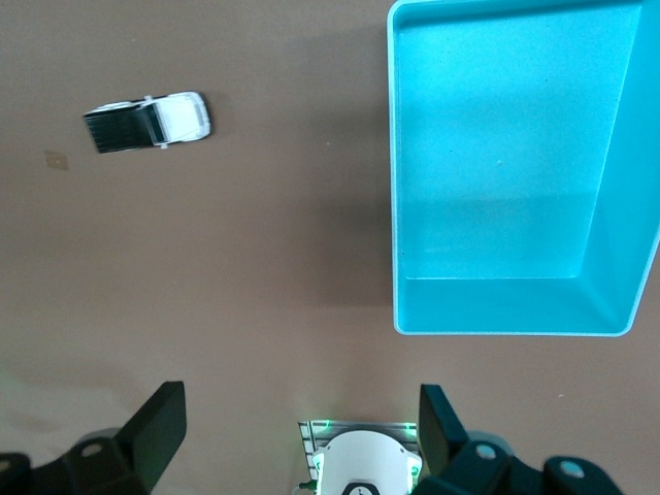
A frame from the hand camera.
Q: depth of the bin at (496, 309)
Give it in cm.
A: 45.4
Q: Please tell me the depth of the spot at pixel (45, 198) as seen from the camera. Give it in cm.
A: 53.8
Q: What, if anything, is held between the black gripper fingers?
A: The gripper isn't holding anything.
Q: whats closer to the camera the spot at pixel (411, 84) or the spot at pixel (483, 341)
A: spot at pixel (411, 84)
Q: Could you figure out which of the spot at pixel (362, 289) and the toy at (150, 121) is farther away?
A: spot at pixel (362, 289)
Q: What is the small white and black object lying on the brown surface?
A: A toy pickup truck
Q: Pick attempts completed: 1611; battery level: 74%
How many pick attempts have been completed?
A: 1611 pick attempts
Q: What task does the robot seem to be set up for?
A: It seems to be set up to pick up the toy vehicle and put it in the blue bin.
